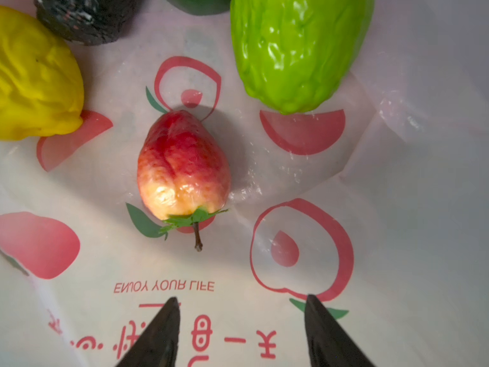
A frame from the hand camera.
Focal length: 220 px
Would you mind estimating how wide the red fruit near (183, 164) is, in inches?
2.2 inches
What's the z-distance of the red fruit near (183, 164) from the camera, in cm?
12.7 centimetres
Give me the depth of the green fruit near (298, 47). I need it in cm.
9.5 centimetres
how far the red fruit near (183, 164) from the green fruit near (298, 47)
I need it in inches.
3.2 inches
